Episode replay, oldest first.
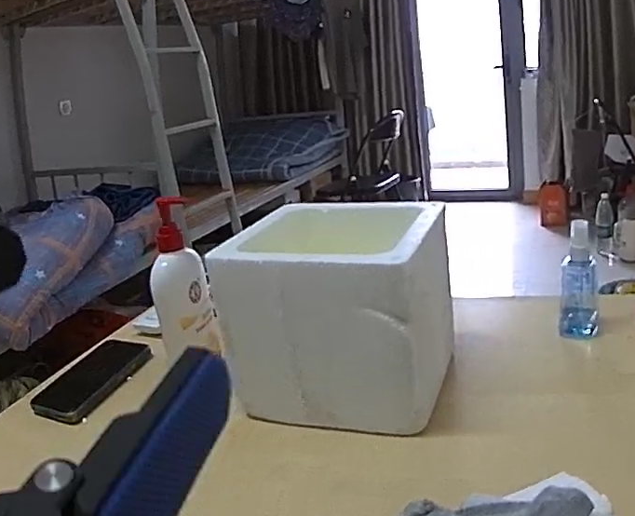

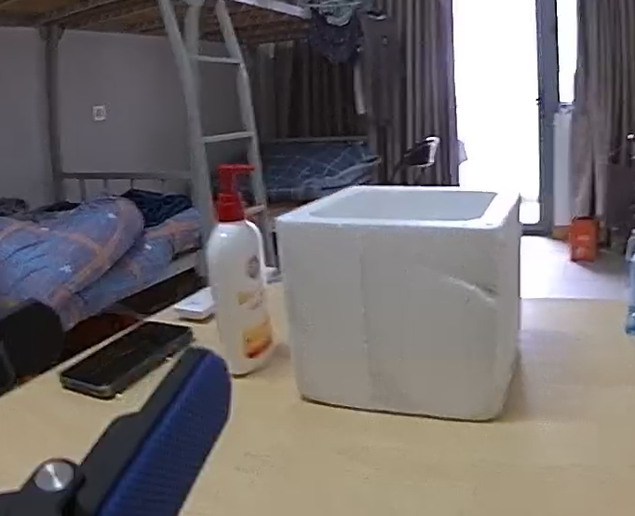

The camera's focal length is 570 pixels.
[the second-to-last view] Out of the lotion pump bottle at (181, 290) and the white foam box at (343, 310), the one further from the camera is the lotion pump bottle.
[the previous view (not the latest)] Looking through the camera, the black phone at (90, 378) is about sixty-one centimetres away.
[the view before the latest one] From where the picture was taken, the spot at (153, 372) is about sixty-four centimetres away.
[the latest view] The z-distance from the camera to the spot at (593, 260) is three hundred fourteen centimetres.
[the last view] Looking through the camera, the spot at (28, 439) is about forty-four centimetres away.
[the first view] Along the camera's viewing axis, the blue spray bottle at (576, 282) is fifty-five centimetres out.
